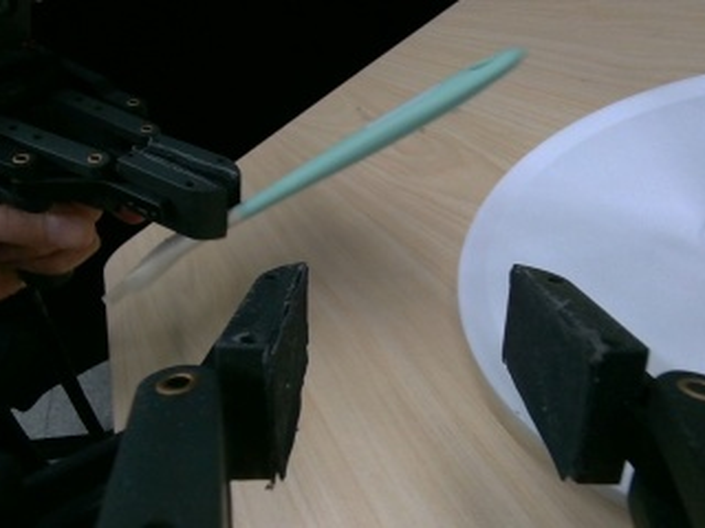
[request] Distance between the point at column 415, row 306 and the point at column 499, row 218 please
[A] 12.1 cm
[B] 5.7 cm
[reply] [B] 5.7 cm
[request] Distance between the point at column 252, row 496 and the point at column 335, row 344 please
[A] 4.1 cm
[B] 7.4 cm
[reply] [B] 7.4 cm
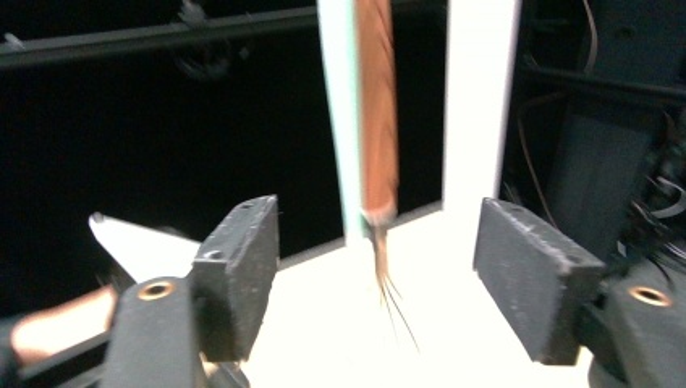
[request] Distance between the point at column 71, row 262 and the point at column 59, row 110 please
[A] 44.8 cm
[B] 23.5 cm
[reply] [A] 44.8 cm
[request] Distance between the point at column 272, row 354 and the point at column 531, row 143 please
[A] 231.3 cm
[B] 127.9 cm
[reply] [B] 127.9 cm
